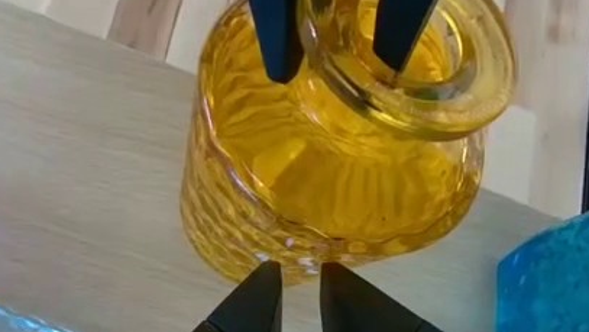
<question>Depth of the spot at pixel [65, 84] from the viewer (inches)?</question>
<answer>The depth is 6.9 inches.</answer>
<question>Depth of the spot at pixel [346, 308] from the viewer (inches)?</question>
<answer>The depth is 3.2 inches.</answer>
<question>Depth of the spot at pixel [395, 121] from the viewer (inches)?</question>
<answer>The depth is 3.3 inches.</answer>
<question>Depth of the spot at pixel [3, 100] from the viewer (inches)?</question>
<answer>The depth is 6.6 inches.</answer>
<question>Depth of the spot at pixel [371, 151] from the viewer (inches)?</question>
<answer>The depth is 3.8 inches.</answer>
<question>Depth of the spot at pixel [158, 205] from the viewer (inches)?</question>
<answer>The depth is 6.9 inches.</answer>
